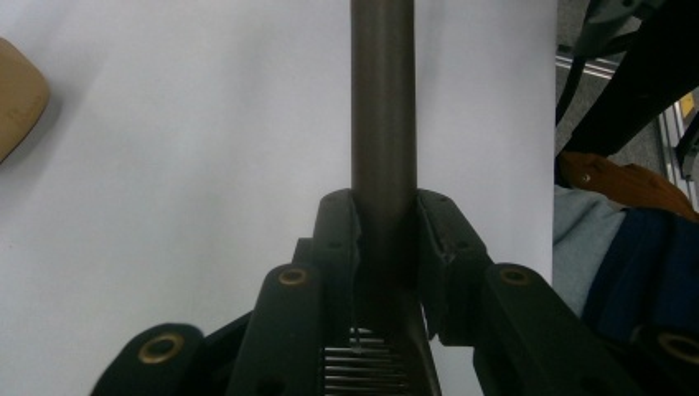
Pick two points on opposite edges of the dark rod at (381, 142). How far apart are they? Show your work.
Physical size ≈ 1.4 cm
Endpoints: (353, 142), (414, 142)
Size in the image = 414 - 353 = 61 px
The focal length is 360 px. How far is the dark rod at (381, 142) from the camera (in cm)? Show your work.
Distance = focal length · physical size / size in the image = 360 · 1.4 / 61 = 8.3 cm
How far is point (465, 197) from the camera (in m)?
0.211
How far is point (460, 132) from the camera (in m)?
0.228
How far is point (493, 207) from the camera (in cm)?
21.1
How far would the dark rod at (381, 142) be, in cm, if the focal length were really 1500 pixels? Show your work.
Distance = focal length · physical size / size in the image = 1500 · 1.4 / 61 = 34.4 cm
